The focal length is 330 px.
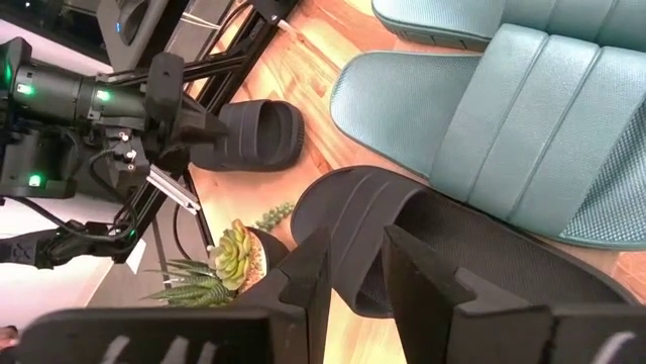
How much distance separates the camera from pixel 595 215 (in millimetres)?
172

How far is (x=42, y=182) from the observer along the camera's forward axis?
11.43 inches

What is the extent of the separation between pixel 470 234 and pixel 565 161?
0.225ft

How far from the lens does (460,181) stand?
0.607 ft

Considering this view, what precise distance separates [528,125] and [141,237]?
2.369 feet

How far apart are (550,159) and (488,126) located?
0.033 metres

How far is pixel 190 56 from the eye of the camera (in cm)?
71.2

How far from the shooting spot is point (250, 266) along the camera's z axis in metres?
0.335

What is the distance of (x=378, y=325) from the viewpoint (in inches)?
10.18

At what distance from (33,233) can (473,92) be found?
730mm

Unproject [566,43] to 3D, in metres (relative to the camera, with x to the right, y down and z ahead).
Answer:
(0.120, -0.070, 0.163)

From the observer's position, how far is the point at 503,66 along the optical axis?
0.170m

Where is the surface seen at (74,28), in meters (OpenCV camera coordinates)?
(-2.284, -1.384, 2.887)

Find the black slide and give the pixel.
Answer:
(443, 254)

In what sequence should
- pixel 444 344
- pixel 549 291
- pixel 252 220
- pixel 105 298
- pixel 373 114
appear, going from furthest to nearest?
pixel 105 298
pixel 252 220
pixel 373 114
pixel 549 291
pixel 444 344

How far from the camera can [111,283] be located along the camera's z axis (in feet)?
9.564

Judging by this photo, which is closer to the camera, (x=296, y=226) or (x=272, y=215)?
(x=296, y=226)

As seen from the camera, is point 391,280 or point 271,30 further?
point 271,30
